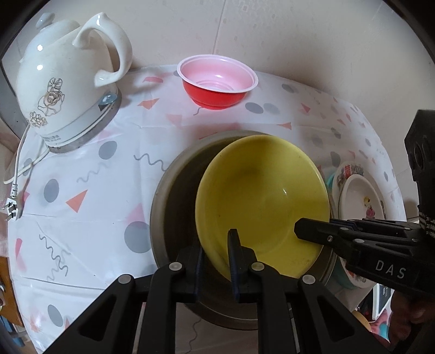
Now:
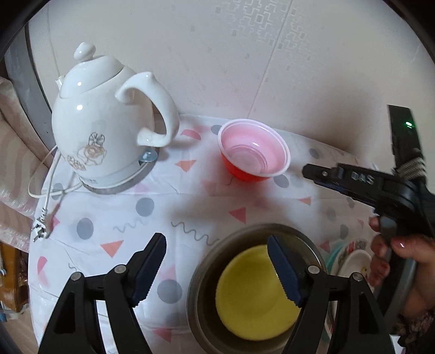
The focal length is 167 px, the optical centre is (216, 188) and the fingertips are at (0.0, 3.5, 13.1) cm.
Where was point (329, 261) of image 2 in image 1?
[327, 184]
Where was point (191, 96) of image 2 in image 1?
[151, 48]
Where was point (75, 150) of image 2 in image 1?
[36, 103]
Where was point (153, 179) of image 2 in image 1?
[115, 124]
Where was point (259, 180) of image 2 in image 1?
[229, 105]
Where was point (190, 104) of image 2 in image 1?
[151, 56]
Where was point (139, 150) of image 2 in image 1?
[99, 94]
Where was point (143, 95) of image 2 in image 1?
[98, 37]
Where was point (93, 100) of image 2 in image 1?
[52, 51]
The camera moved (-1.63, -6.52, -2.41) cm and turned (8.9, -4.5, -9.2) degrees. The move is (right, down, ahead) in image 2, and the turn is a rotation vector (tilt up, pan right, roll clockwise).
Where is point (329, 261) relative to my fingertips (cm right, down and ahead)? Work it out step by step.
In image 1: (327, 184)
Lens distortion: too large to triangulate
Estimated depth: about 21.4 cm
Right of the camera: about 19.0 cm
Down from the camera: about 12.3 cm
From the fingertips = (right, down, depth) - fingertips = (19.0, 12.3, 21.4) - (0.0, 3.5, 13.1) = (19.0, 8.8, 8.3) cm
Is that point where the fingertips would close? no
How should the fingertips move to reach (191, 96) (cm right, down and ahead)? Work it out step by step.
In image 1: (151, 48)
Lens distortion: too large to triangulate
Estimated depth: about 28.0 cm
Right of the camera: about -4.7 cm
Down from the camera: about -17.4 cm
From the fingertips = (right, down, depth) - fingertips = (-4.7, -17.4, 28.0) - (0.0, 3.5, 13.1) = (-4.7, -20.9, 14.9) cm
Is that point where the fingertips would close? no
